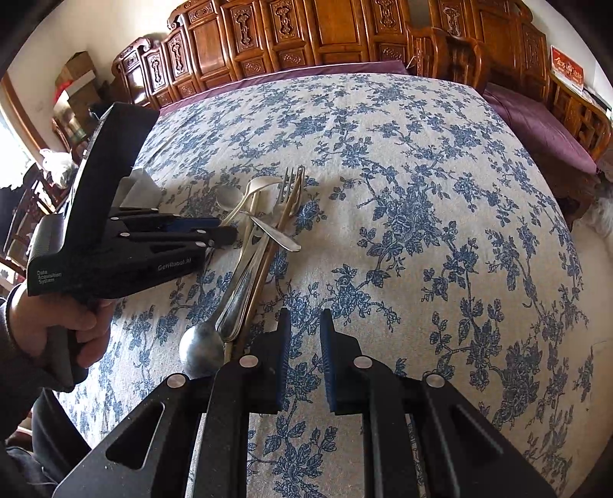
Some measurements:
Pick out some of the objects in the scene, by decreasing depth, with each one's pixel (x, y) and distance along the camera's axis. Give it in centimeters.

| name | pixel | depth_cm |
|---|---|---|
| purple seat cushion | [396, 67] | 68.8 |
| metal spoon | [228, 198] | 25.1 |
| metal fork | [230, 323] | 16.9 |
| wooden chopstick | [239, 345] | 16.3 |
| metal spoon | [201, 352] | 15.8 |

